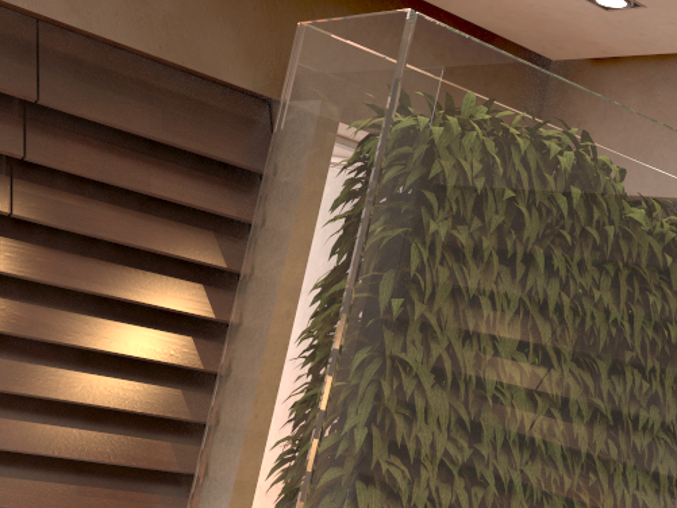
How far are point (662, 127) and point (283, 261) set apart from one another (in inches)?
37.2

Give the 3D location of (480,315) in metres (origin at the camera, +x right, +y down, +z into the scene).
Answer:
(0.28, 0.12, 2.42)

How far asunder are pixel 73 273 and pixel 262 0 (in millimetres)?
1256

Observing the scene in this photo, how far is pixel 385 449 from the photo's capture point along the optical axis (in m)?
2.29

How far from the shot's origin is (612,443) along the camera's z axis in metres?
2.71

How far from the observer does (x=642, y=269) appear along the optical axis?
2716 mm

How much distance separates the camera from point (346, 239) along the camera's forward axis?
223cm

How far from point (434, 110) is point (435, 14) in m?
2.78

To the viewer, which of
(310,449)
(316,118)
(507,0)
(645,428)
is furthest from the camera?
(507,0)

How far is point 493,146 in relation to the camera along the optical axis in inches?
94.5

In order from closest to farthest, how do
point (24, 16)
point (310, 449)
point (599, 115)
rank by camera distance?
point (310, 449)
point (599, 115)
point (24, 16)

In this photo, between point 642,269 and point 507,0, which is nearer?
point 642,269

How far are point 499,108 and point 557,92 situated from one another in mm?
169

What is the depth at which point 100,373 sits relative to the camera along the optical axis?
13.6 ft

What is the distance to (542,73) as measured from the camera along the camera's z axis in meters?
2.46

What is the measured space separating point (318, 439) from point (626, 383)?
86 centimetres

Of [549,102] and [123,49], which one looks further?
[123,49]

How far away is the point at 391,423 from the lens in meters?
2.30

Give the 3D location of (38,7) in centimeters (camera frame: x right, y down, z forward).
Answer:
(-99, -81, 391)

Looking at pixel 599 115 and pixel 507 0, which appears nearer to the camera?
pixel 599 115

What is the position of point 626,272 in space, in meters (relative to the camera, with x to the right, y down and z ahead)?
(0.63, 0.04, 2.68)

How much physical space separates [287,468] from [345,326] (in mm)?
286

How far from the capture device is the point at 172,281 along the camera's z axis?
4.29 metres
